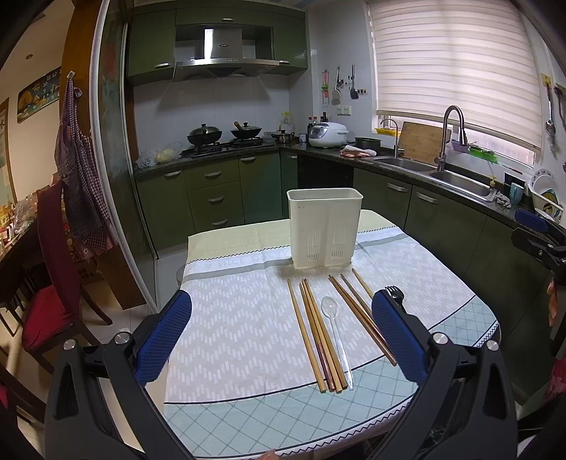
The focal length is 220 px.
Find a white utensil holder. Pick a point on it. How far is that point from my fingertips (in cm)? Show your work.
Where the fingertips would meet: at (280, 289), depth ≈ 13.1 cm
White utensil holder: at (324, 228), depth ≈ 42.4 cm
Forward = object depth - fingertip depth = 42.4 - 13.1 = 29.3 cm
Right of the fingertips ≈ 8.6 cm
Down from the fingertips ≈ -4.2 cm
Straight-line distance = √(forward² + right² + down²) = √(29.3² + 8.6² + (-4.2)²) = 30.8 cm
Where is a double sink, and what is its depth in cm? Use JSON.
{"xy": [453, 177], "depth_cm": 97.7}
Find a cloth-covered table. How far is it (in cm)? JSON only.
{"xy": [230, 329], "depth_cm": 33.2}
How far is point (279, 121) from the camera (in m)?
2.36
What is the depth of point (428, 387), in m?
0.04
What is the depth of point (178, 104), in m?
1.73
